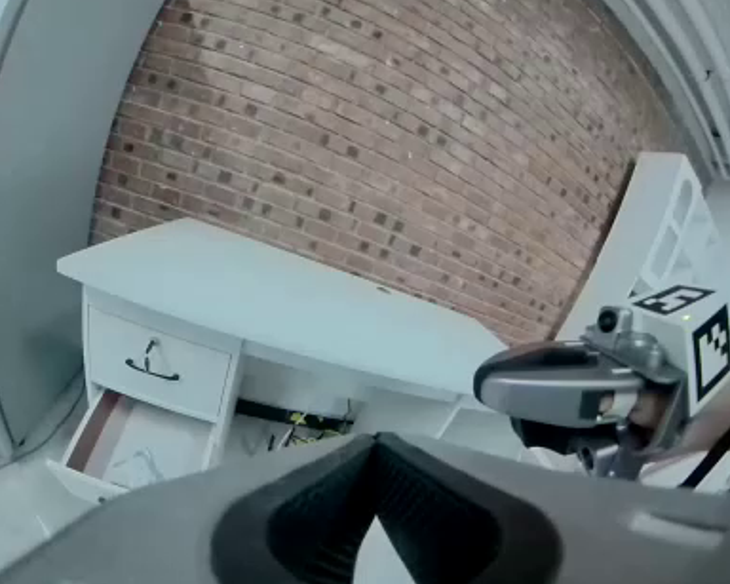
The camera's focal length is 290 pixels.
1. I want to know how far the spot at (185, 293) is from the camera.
47.7 cm
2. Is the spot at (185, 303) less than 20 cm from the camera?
no
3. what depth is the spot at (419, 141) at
99.4 cm
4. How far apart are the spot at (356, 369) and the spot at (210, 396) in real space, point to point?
32.6 cm
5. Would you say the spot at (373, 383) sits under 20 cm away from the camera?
no
